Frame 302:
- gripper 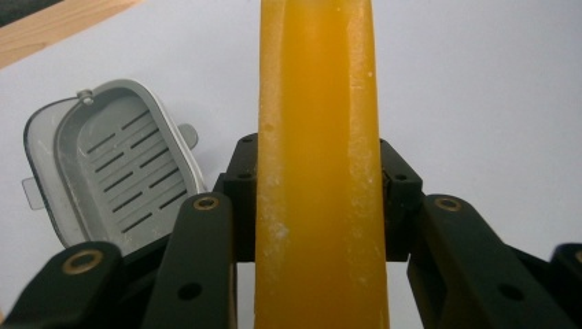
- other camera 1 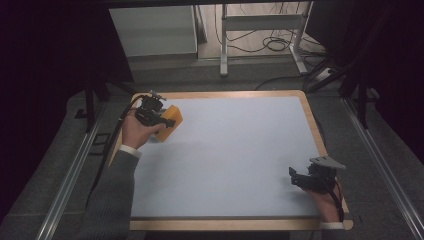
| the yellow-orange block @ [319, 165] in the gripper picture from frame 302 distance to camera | 3.0 inches |
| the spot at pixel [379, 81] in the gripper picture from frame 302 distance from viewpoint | 10.8 inches |
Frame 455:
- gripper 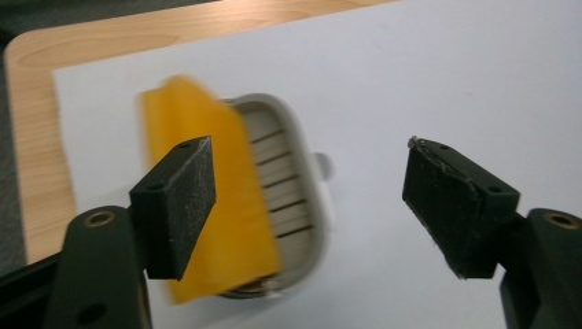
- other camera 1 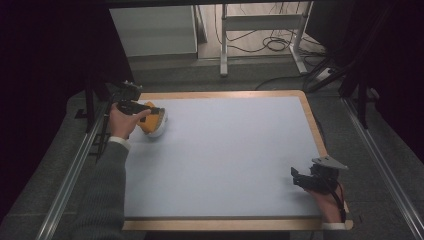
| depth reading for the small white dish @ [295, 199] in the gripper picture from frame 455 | 7.7 inches |
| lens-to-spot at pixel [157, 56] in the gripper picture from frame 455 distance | 10.2 inches |
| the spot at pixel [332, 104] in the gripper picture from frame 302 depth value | 3.0 inches |
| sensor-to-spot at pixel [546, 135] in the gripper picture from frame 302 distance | 10.6 inches |
